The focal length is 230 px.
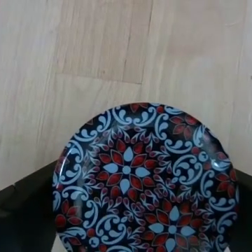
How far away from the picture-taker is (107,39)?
11.8 cm

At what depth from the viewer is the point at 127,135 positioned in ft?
0.24

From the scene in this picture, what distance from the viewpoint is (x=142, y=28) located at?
11.9cm

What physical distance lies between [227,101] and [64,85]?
8.4cm

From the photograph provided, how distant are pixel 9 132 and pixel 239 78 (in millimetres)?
121

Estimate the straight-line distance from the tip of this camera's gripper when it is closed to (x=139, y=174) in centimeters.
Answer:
3.8

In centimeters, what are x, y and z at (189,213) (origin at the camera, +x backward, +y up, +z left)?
(-7.2, -2.7, -2.0)

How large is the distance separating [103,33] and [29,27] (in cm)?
4.0

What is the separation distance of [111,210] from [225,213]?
36 millimetres

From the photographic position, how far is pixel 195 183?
72 mm

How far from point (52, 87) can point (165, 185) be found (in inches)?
3.02

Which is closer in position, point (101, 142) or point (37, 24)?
point (101, 142)

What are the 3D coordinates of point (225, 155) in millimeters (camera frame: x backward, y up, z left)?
(-74, -9, -32)

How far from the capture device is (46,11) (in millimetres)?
118

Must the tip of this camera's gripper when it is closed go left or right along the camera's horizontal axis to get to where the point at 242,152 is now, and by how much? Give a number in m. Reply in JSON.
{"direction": "right", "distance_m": 0.054}

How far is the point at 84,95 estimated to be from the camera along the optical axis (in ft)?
0.38

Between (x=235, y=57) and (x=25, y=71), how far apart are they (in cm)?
10.9

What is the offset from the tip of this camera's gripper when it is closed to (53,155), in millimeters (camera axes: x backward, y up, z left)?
(-3, 6, 41)

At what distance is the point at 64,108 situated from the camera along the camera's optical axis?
0.12 metres

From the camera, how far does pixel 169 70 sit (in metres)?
0.12

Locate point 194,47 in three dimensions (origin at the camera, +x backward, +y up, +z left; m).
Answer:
(-0.119, 0.040, -0.035)

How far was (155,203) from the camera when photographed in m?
0.07

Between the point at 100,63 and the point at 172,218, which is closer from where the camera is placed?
the point at 172,218

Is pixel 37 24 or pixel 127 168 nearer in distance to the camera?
pixel 127 168
